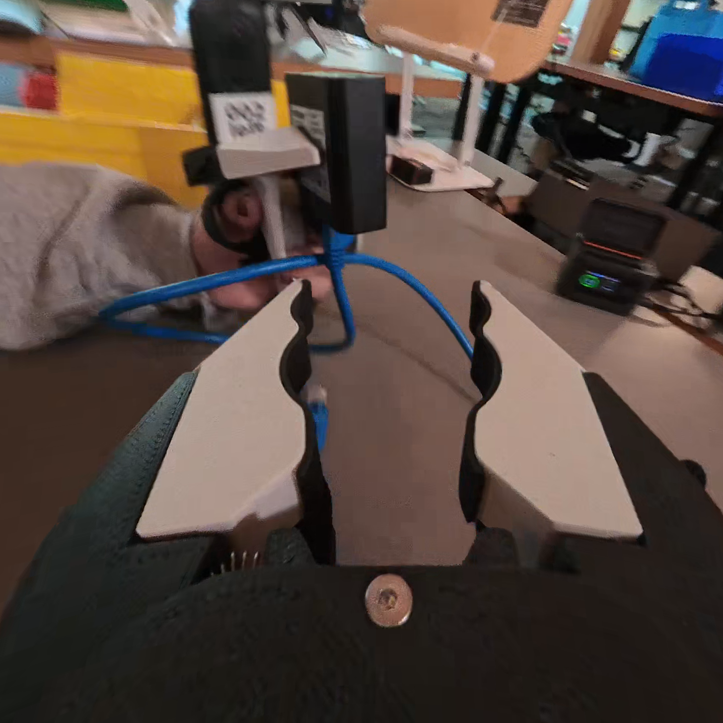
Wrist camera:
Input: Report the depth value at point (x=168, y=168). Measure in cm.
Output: 33.4 centimeters
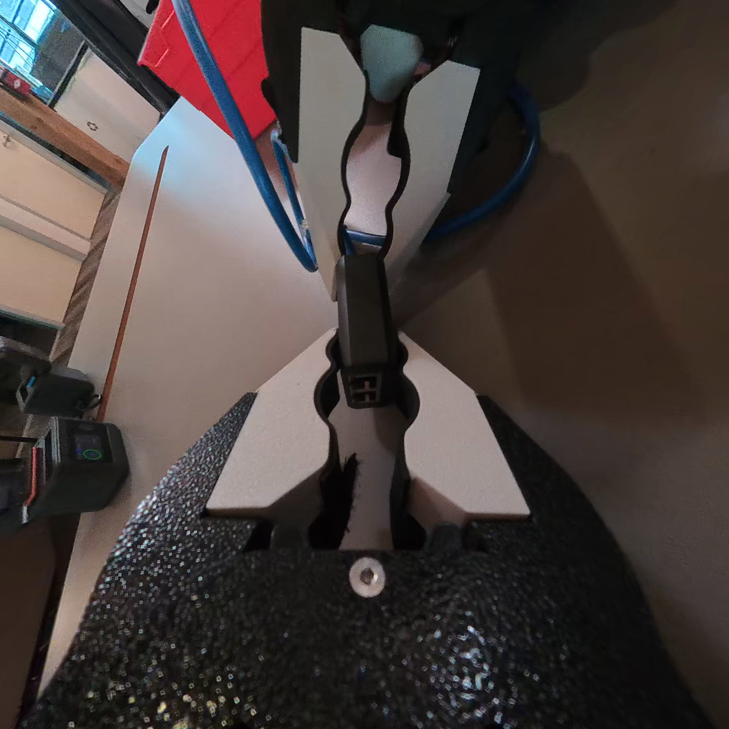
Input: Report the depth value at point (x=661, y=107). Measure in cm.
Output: 12.7 centimeters
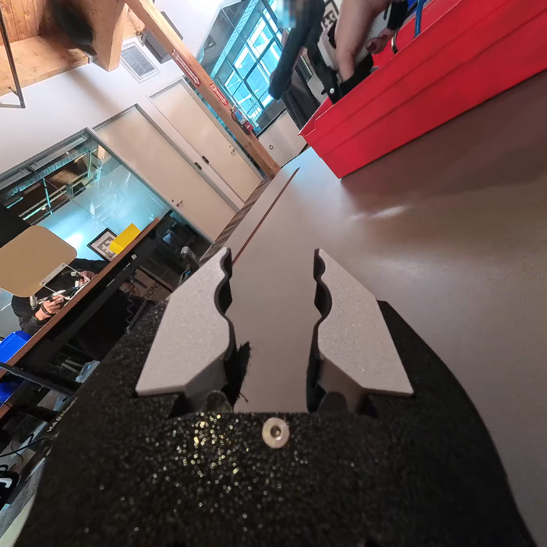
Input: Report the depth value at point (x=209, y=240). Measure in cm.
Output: 426.1 centimeters
